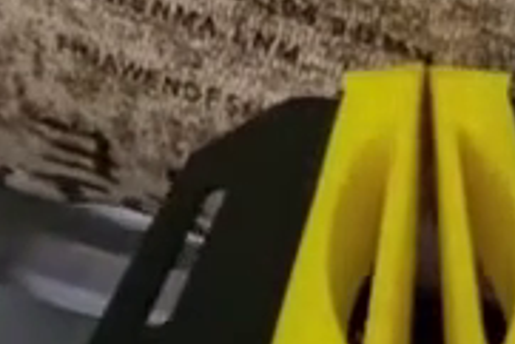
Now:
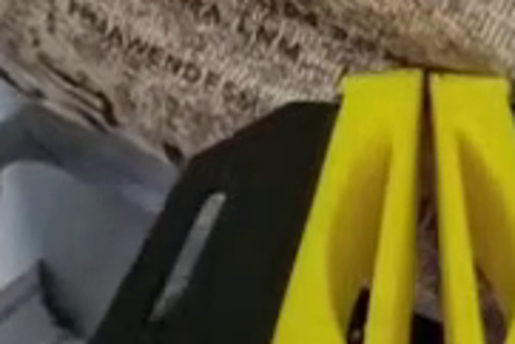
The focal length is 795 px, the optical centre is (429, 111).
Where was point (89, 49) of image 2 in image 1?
[81, 85]
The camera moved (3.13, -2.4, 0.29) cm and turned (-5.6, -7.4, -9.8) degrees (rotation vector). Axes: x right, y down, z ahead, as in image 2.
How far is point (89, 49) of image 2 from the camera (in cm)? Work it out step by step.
Match in image 1: (81, 85)
Lens distortion: too large to triangulate
Depth ≈ 20.6 cm
